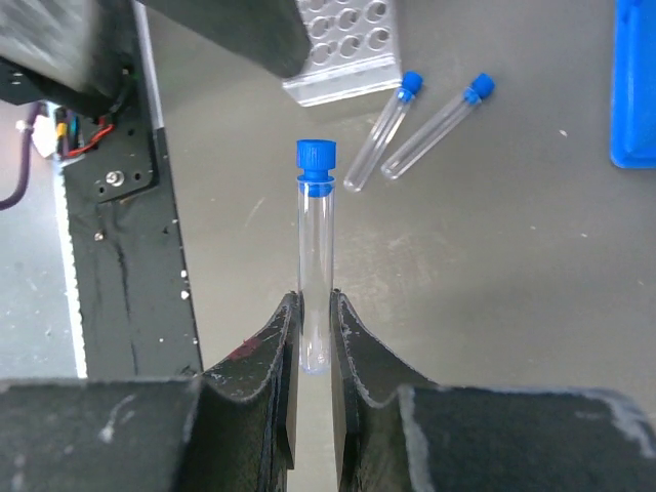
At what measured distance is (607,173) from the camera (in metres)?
0.23

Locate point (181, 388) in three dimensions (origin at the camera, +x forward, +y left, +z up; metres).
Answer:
(0.035, 0.013, -0.012)

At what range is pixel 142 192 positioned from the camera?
34.1 cm

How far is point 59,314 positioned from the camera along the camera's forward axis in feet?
1.18

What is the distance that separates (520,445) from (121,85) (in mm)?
390

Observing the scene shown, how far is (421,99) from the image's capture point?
0.27 metres

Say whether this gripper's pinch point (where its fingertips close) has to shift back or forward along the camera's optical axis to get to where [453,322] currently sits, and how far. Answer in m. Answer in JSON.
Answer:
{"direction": "forward", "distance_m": 0.109}

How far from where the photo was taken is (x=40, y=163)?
0.38 metres

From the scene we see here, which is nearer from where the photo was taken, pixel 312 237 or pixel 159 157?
pixel 312 237

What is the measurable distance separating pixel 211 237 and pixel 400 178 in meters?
0.15

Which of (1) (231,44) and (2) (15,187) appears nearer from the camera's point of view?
(1) (231,44)

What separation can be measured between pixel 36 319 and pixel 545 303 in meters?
0.42

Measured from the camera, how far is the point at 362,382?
7.3 centimetres

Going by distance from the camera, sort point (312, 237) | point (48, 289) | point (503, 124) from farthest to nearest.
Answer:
point (48, 289)
point (503, 124)
point (312, 237)

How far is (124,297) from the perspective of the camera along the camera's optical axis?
0.34 metres

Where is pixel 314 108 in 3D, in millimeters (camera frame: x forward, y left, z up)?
(297, 10, 105)

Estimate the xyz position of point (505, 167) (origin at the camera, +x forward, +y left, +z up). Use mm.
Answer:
(252, -112, 52)

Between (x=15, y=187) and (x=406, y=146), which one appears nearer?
(x=406, y=146)

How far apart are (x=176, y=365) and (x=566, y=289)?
28.5 centimetres

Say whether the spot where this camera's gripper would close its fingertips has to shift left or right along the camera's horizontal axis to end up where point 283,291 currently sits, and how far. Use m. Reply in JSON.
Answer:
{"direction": "left", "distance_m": 0.029}

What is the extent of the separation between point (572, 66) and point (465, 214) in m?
0.11

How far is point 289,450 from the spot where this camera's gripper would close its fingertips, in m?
0.06

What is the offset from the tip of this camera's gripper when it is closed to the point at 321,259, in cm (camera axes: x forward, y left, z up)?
(-1.1, -0.1, 1.7)

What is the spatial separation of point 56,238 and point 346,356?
380mm

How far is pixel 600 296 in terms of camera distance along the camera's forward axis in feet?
0.76

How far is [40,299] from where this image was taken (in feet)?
1.21

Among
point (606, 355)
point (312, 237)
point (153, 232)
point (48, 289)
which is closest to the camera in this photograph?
point (312, 237)
